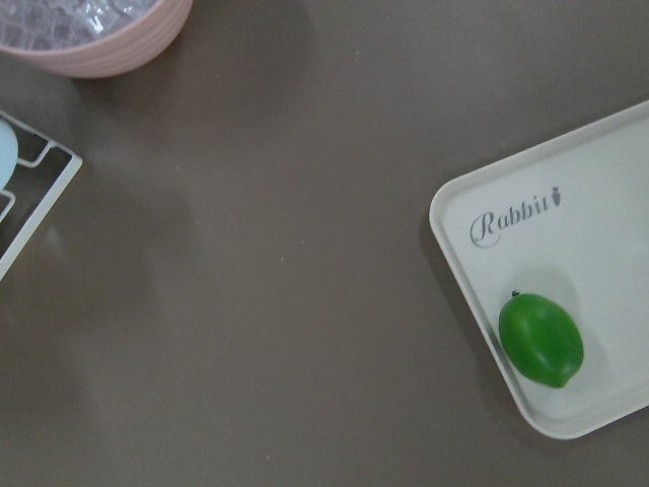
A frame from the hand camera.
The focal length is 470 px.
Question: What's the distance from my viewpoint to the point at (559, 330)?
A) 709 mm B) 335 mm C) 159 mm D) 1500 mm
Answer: B

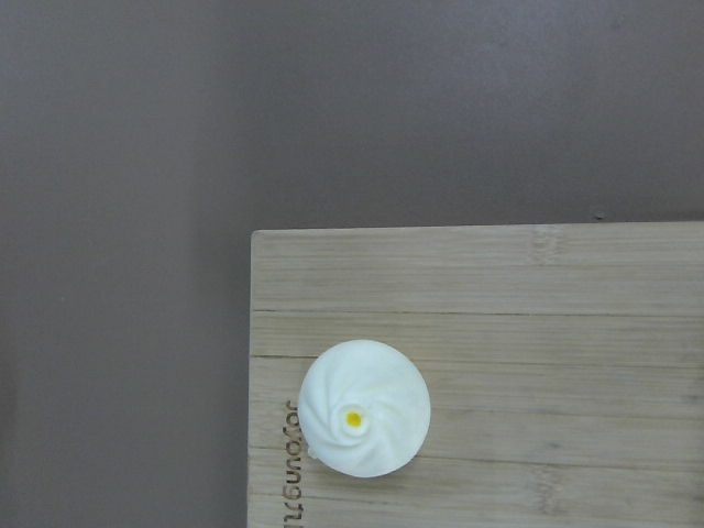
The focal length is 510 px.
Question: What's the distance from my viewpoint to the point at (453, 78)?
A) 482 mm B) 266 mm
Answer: B

